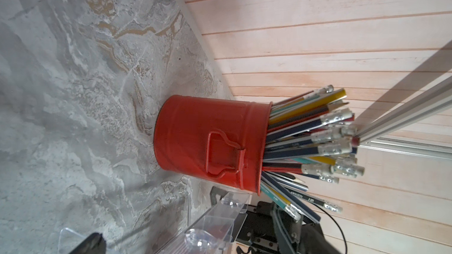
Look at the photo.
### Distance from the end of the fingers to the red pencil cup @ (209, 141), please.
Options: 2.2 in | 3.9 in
3.9 in

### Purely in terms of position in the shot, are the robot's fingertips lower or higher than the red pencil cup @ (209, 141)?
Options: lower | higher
lower

